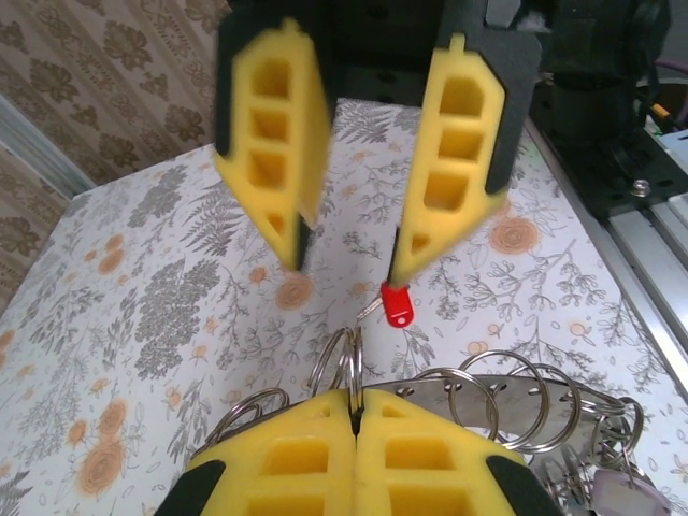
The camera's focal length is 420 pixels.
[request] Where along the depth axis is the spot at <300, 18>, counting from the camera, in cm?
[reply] Depth: 10.9 cm.
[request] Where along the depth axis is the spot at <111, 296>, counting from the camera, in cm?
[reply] Depth: 50.4 cm.
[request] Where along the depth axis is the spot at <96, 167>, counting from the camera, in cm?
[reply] Depth: 76.4 cm.
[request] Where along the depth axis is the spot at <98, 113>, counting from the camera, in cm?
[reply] Depth: 68.3 cm.
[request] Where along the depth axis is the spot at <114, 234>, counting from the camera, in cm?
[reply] Depth: 59.7 cm.
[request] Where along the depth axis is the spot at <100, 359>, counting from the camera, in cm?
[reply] Depth: 43.9 cm.
